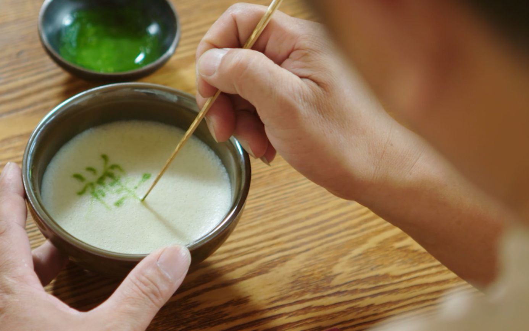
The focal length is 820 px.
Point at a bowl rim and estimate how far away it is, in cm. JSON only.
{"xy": [109, 253], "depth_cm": 41.5}
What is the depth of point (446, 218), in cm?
45.4
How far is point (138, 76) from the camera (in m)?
0.543
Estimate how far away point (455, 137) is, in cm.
26.7
